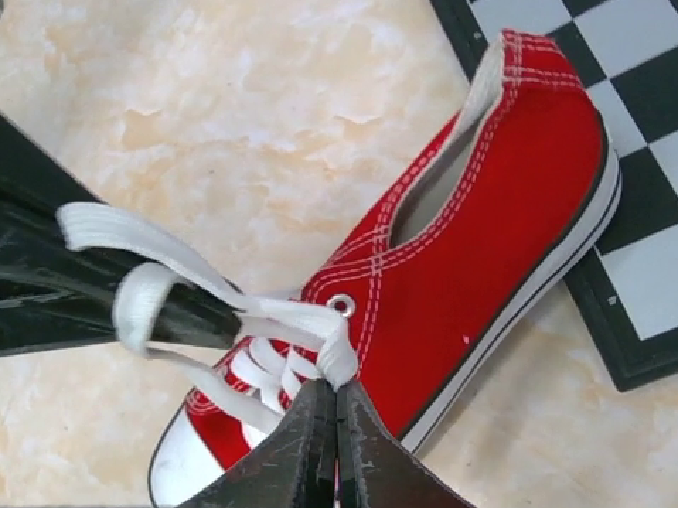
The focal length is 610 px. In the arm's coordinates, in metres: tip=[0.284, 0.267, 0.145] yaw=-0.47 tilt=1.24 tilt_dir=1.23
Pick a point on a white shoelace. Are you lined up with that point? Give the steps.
White shoelace: at (98, 225)
Going straight down, the gripper lands at: (448, 450)
Offset right in the picture ≈ -0.036 m
Offset up in the picture ≈ 0.029 m
Picture right, in the arm's axes = (cos(yaw), sin(yaw)) = (cos(-0.47), sin(-0.47)) = (0.892, -0.453)
Picture up, in the arm's axes = (-sin(yaw), cos(yaw)) = (0.453, 0.892)
Move = offset right · picture right + offset up · picture up = -0.036 · (0.892, -0.453) + 0.029 · (0.453, 0.892) = (-0.019, 0.042) m
Target = tip + move = (0.284, 0.267) + (-0.019, 0.042) = (0.265, 0.309) m
Distance to move = √((-0.019)² + 0.042²) = 0.046 m
Lined up (within 0.02 m)? 0.046 ≥ 0.02, so no
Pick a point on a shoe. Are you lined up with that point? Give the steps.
Shoe: at (486, 221)
Going straight down, the gripper lands at: (448, 450)
Offset right in the picture ≈ 0.033 m
Offset up in the picture ≈ 0.070 m
Picture right, in the arm's axes = (cos(yaw), sin(yaw)) = (cos(-0.47), sin(-0.47)) = (0.892, -0.453)
Picture up, in the arm's axes = (-sin(yaw), cos(yaw)) = (0.453, 0.892)
Move = offset right · picture right + offset up · picture up = 0.033 · (0.892, -0.453) + 0.070 · (0.453, 0.892) = (0.061, 0.047) m
Target = tip + move = (0.284, 0.267) + (0.061, 0.047) = (0.345, 0.314) m
Distance to move = √(0.061² + 0.047²) = 0.077 m
Lined up (within 0.02 m)? 0.077 ≥ 0.02, so no
